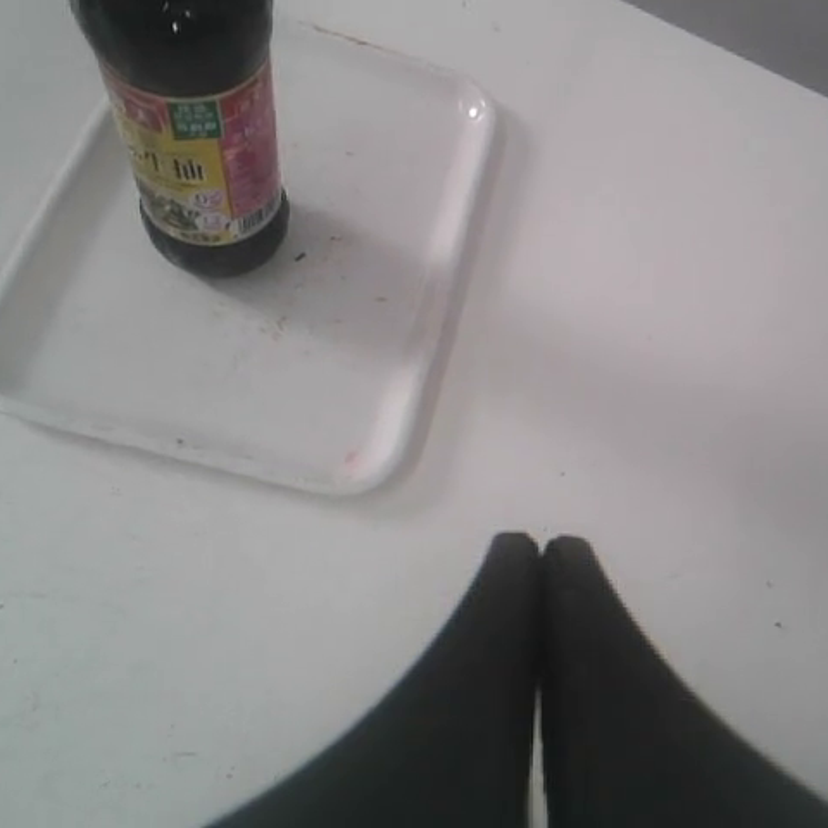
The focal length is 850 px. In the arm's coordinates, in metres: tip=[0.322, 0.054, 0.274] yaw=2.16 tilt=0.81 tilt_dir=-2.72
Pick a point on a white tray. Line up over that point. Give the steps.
White tray: pixel (280, 375)
Spot straight below the gripper: (412, 721)
Error right in the image ≈ -0.076 m
Error up in the image ≈ 0.157 m
Image right, in the arm's axes = (cos(yaw), sin(yaw)) = (cos(2.16), sin(2.16)) = (-0.556, 0.831)
Image up, in the arm's axes = (-sin(yaw), cos(yaw)) = (-0.831, -0.556)
Move = error right · image right + error up · image up = -0.076 · (-0.556, 0.831) + 0.157 · (-0.831, -0.556) = (-0.088, -0.150) m
New position = tip + move = (0.322, 0.054) + (-0.088, -0.150) = (0.234, -0.096) m
Distance to move = √((-0.088)² + (-0.150)²) = 0.174 m
Lined up to begin with (within 0.02 m)? 0.174 ≥ 0.02, so no
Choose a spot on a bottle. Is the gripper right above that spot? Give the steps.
Bottle: pixel (185, 64)
Spot straight below the gripper: (412, 721)
Error right in the image ≈ -0.102 m
Error up in the image ≈ 0.202 m
Image right, in the arm's axes = (cos(yaw), sin(yaw)) = (cos(2.16), sin(2.16)) = (-0.556, 0.831)
Image up, in the arm's axes = (-sin(yaw), cos(yaw)) = (-0.831, -0.556)
Move = error right · image right + error up · image up = -0.102 · (-0.556, 0.831) + 0.202 · (-0.831, -0.556) = (-0.111, -0.197) m
New position = tip + move = (0.322, 0.054) + (-0.111, -0.197) = (0.211, -0.143) m
Distance to move = √((-0.111)² + (-0.197)²) = 0.226 m
Lined up (within 0.02 m)? 0.226 ≥ 0.02, so no
